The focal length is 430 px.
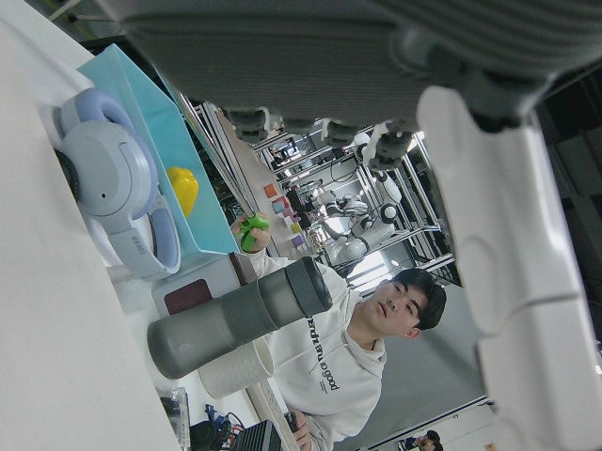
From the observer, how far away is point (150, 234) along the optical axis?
527 mm

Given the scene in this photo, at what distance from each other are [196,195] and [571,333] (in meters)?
0.67

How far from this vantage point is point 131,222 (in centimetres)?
38.5

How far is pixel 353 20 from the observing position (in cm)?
9.5

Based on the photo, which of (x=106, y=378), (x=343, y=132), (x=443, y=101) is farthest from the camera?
(x=106, y=378)

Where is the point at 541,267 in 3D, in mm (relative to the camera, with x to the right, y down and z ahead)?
(54, 10, 97)

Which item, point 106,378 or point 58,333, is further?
point 106,378

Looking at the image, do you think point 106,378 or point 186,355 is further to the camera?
point 186,355

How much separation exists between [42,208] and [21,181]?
0.90 inches

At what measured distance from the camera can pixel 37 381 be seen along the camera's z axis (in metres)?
0.24

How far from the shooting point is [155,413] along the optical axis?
339 mm

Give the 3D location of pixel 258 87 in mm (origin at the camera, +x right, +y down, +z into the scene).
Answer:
(-12, -35, 114)

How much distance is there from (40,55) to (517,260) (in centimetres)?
52.6

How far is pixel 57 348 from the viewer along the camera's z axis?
0.27 m

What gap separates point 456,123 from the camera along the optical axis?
10.1 cm

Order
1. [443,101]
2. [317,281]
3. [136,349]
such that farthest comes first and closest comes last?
[317,281] > [136,349] > [443,101]

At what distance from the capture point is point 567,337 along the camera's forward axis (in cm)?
9.7

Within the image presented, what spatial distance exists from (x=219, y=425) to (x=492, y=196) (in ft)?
1.99

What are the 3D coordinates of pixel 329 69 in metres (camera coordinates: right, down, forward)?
(0.007, -0.037, 0.105)

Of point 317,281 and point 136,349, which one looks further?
point 317,281

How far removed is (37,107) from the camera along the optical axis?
0.41 m

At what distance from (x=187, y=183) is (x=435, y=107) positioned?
0.63 m
